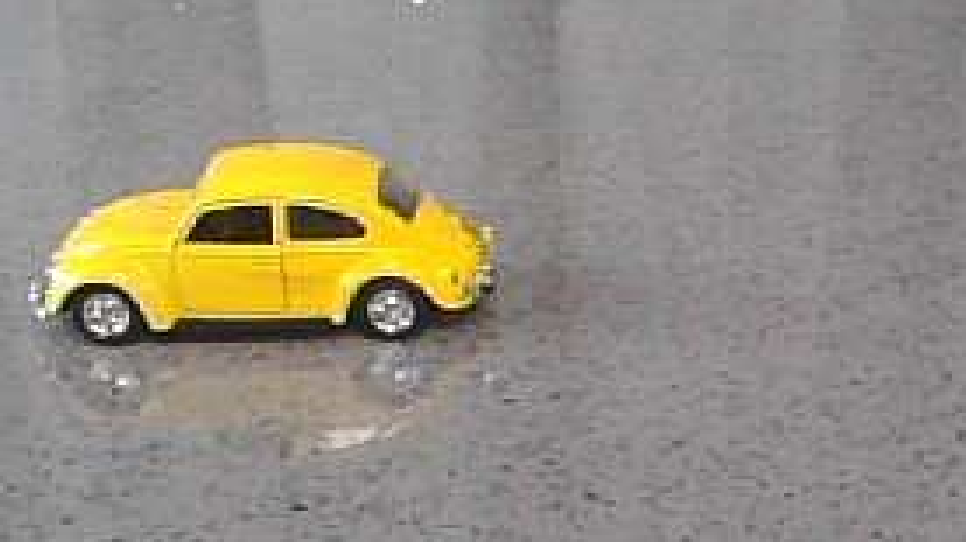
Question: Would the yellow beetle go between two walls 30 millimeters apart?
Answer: nope

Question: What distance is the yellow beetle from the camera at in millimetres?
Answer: 415 millimeters

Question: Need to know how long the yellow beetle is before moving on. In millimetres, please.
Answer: 104 millimeters

